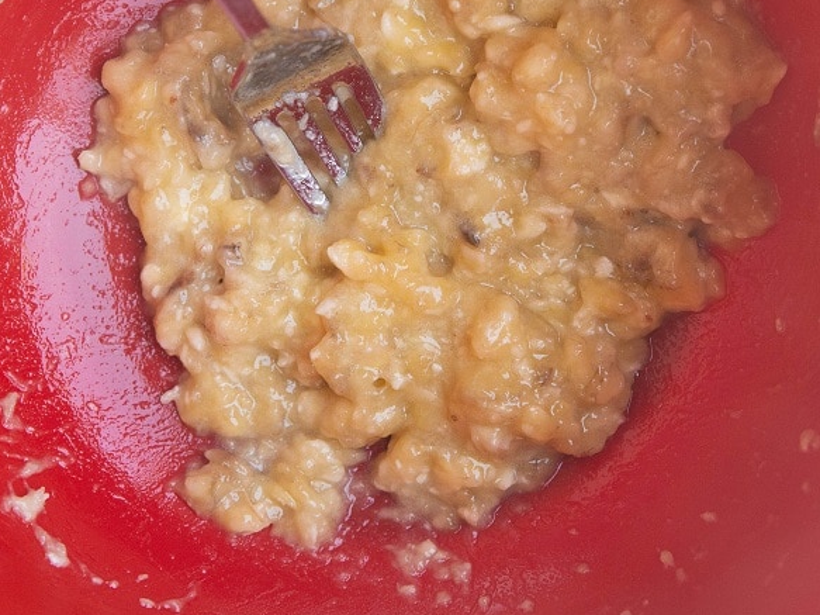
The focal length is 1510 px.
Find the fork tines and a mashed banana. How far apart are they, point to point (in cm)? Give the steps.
Fork tines: at (308, 104), depth ~ 30.1 cm
Mashed banana: at (459, 176), depth ~ 30.5 cm
Offset across the image ~ 3.3 cm
Depth offset = 30.5 - 30.1 = 0.4 cm
Distance = sqrt(offset across the image**2 + depth offset**2) = sqrt(3.3**2 + 0.4**2) = 3.3 cm
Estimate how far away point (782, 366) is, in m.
0.295
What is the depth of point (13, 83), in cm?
31.7
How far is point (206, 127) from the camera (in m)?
0.316
